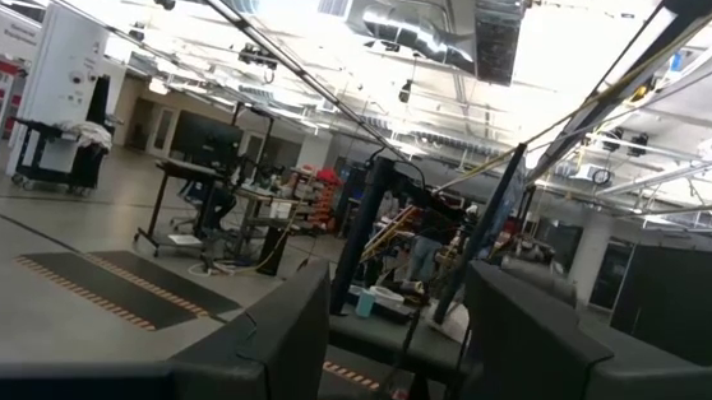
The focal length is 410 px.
* **less depth (the spot at pixel (162, 93) vs the spot at pixel (190, 381)):** spot at pixel (190, 381)
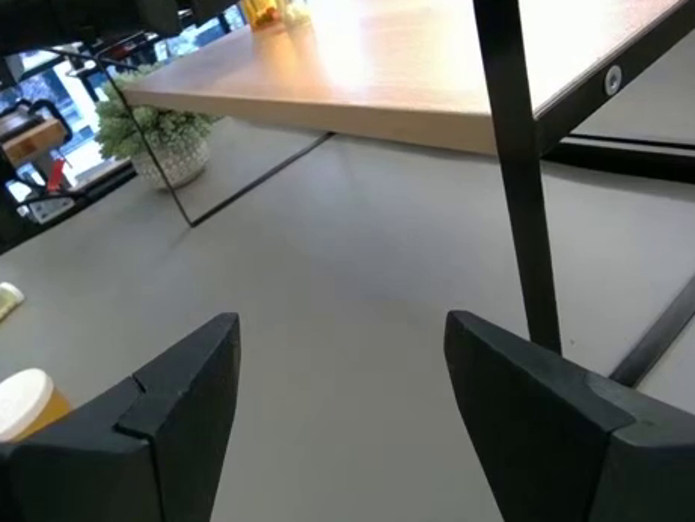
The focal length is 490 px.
* **less depth (the spot at pixel (128, 287) vs the spot at pixel (588, 270)):** spot at pixel (588, 270)
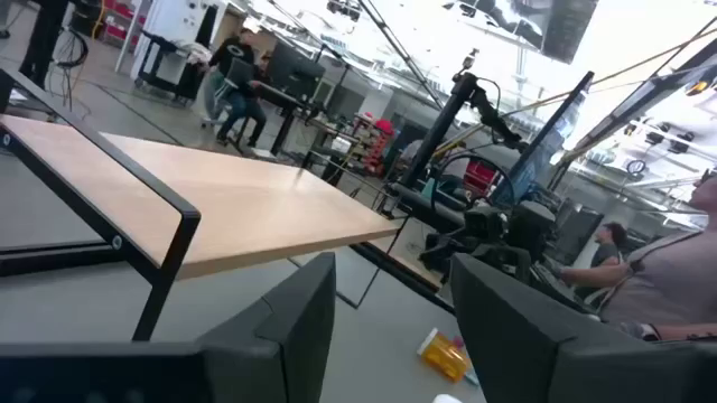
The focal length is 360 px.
* **less depth (the spot at pixel (324, 281) vs the spot at pixel (150, 235)):** spot at pixel (324, 281)
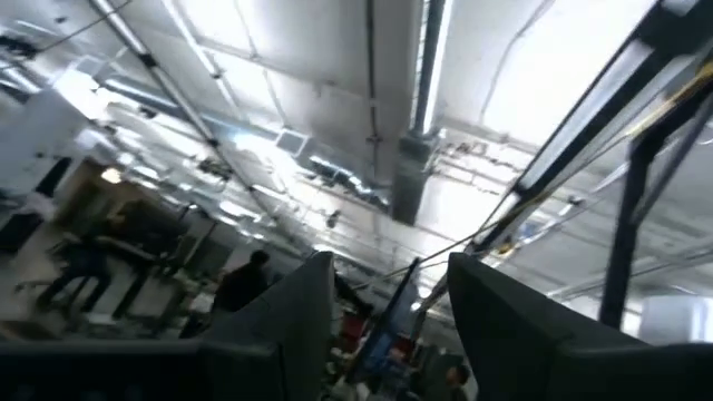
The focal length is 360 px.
* **less depth (the spot at pixel (357, 96) vs the spot at pixel (319, 26)):** spot at pixel (319, 26)
